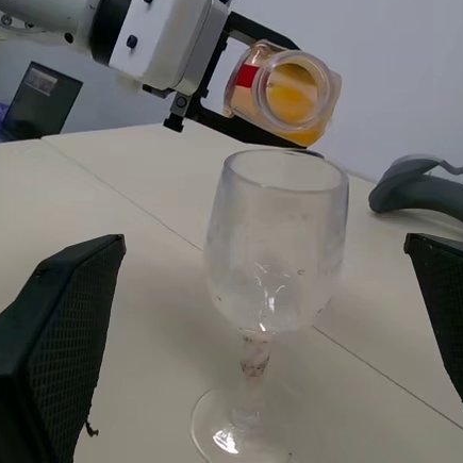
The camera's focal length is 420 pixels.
How wide does the hand have to open to take the bottle?
[a] 4.8 centimeters
[b] 10.2 centimeters
=> [a] 4.8 centimeters
Camera distance of the bottle?
[a] 18.4 centimeters
[b] 9.1 centimeters
[c] 12.9 centimeters
[d] 26.1 centimeters
=> [a] 18.4 centimeters
